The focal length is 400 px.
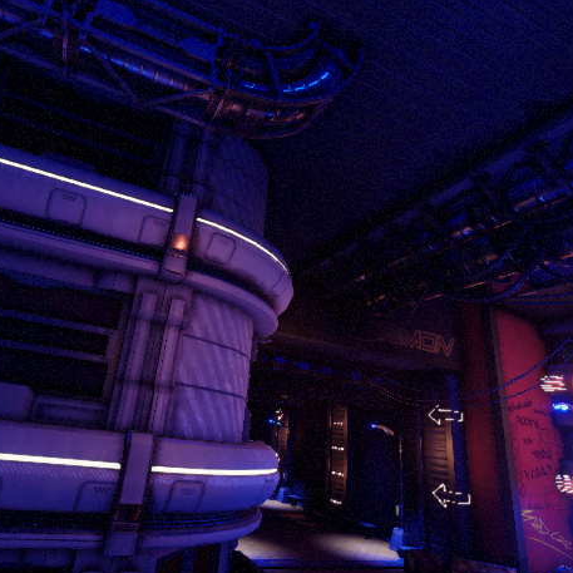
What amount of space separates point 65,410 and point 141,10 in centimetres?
699

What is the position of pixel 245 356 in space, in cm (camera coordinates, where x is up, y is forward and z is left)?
(-172, 998, 108)

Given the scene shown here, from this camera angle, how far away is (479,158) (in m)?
11.7

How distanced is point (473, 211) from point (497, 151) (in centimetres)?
200

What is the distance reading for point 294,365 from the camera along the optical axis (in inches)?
896

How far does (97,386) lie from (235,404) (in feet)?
10.3

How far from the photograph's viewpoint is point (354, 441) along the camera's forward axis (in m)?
29.3

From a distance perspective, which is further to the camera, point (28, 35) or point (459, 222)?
point (459, 222)

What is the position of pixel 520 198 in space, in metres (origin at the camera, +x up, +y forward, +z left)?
(2.43, 11.63, -6.30)

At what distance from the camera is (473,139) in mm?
10991

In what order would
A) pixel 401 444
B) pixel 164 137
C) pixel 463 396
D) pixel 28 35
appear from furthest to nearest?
pixel 401 444 → pixel 463 396 → pixel 164 137 → pixel 28 35

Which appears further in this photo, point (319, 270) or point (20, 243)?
point (319, 270)

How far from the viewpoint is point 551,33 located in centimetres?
814

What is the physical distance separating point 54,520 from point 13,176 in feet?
18.8

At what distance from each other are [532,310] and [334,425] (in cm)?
1544

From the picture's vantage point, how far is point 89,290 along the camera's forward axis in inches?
306

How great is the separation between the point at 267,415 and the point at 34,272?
3776 centimetres

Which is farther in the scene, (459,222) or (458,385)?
(458,385)

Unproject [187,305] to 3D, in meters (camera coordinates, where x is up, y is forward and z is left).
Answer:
(-0.38, 8.32, 2.13)

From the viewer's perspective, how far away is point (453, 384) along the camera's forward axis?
23.1 metres

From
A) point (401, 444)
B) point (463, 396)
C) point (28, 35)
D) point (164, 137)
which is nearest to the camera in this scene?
point (28, 35)

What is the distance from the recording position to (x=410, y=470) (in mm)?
24852

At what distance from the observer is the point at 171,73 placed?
6225mm
